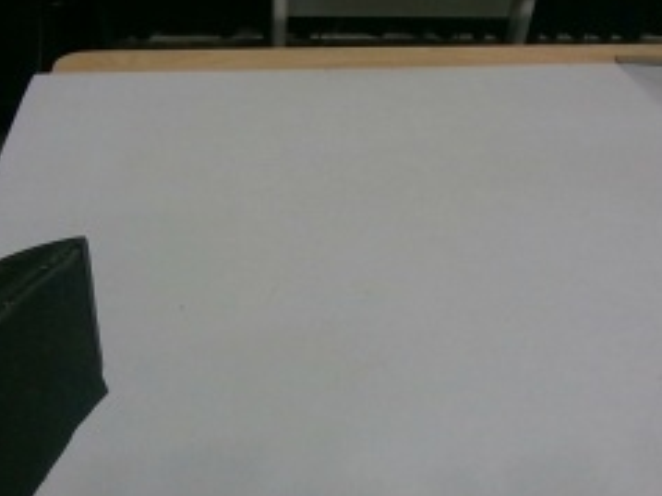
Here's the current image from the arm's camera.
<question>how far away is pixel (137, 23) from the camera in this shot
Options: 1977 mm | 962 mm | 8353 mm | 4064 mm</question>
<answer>1977 mm</answer>
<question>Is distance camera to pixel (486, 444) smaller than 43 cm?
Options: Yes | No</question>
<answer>Yes</answer>
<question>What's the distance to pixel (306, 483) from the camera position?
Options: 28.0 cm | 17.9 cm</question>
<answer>17.9 cm</answer>
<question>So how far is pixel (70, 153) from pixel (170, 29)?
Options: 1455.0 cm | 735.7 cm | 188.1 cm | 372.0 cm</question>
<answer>188.1 cm</answer>
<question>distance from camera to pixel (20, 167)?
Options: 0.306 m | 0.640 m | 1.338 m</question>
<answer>0.306 m</answer>
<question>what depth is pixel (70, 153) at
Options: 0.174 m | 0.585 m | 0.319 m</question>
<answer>0.319 m</answer>
